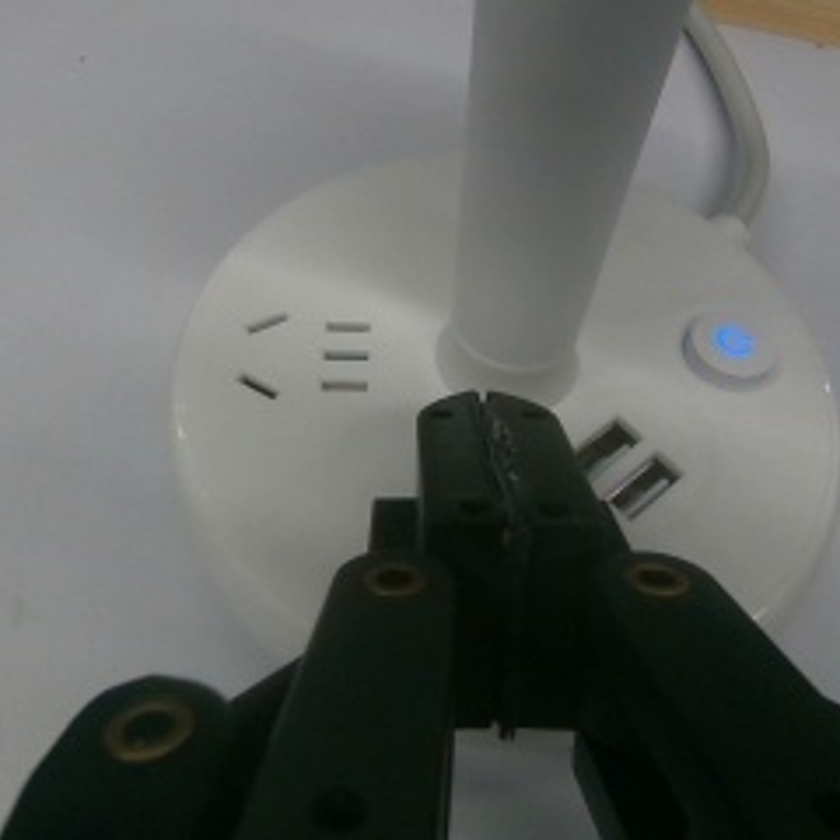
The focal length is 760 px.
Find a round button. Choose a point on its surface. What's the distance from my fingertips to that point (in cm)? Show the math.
Where the fingertips would meet: at (464, 463), depth ≈ 11.2 cm
Round button: at (729, 348), depth ≈ 13.4 cm
Forward = object depth - fingertip depth = 13.4 - 11.2 = 2.2 cm
Right of the fingertips ≈ 4.9 cm
Down from the fingertips ≈ -1.9 cm
Distance = √(forward² + right² + down²) = √(2.2² + 4.9² + (-1.9)²) = 5.7 cm
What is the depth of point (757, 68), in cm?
24.4
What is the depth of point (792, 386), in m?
0.134
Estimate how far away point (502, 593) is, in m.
0.077
